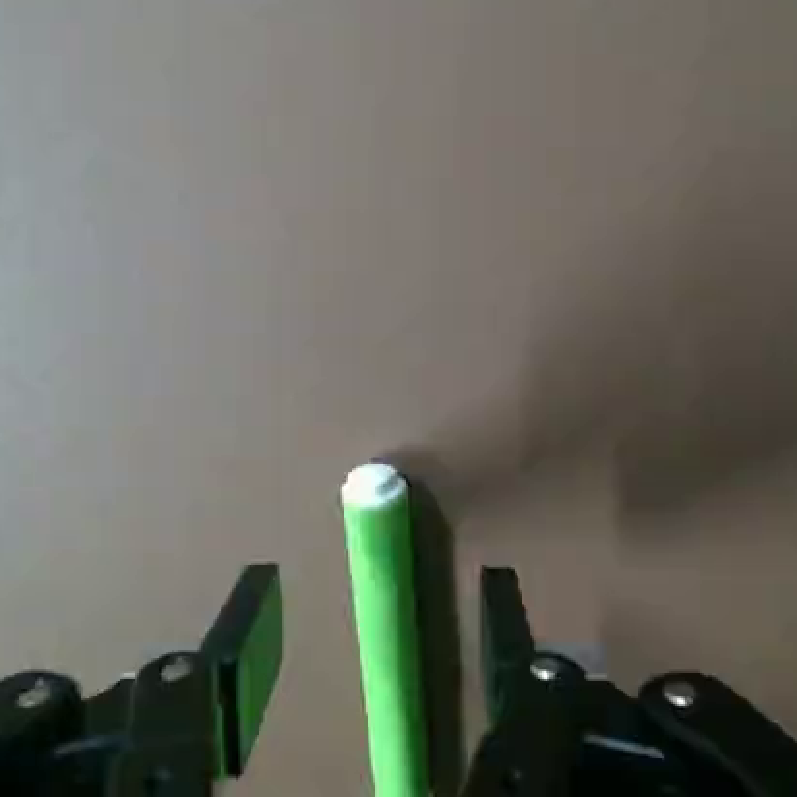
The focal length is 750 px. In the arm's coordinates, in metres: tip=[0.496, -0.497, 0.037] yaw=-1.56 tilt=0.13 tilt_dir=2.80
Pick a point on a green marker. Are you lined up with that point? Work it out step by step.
Green marker: pixel (380, 604)
Spot straight below the gripper: (390, 557)
Offset right in the picture ≈ -0.002 m
Offset up in the picture ≈ -0.012 m
Picture right, in the arm's axes = (cos(yaw), sin(yaw)) = (cos(-1.56), sin(-1.56)) = (0.011, -1.000)
Picture up, in the arm's axes = (-sin(yaw), cos(yaw)) = (1.000, 0.011)
Move = offset right * picture right + offset up * picture up = -0.002 * (0.011, -1.000) + (-0.012) * (1.000, 0.011) = (-0.012, 0.002) m
Goal = tip + move = (0.496, -0.497) + (-0.012, 0.002) = (0.484, -0.495) m
Distance to move = sqrt((-0.012)^2 + 0.002^2) = 0.012 m
Lined up (within 0.02 m)? 0.012 < 0.02, so yes
